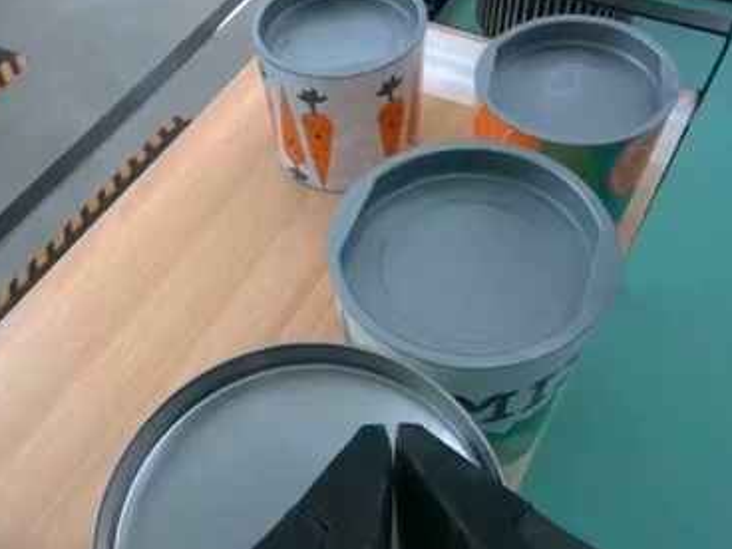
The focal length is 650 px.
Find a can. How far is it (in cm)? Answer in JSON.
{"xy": [339, 24], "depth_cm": 24.4}
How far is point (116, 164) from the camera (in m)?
1.688
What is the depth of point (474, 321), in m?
0.140
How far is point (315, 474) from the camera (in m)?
0.116
